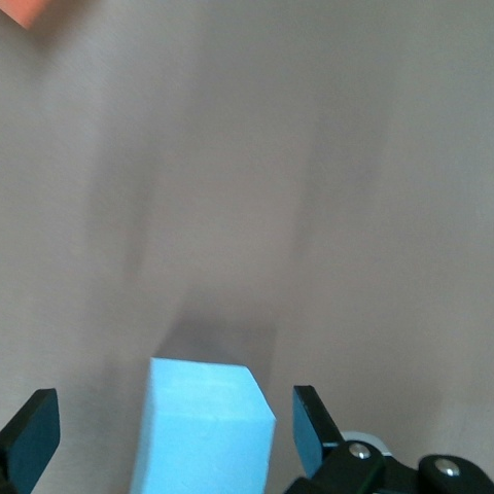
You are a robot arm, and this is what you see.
From the camera's view, relative to the light blue block located at (207, 426), the orange block located at (27, 15) is on the left.
In image terms, the vertical direction the orange block located at (27, 15) must move to reach the light blue block located at (207, 426) is down.
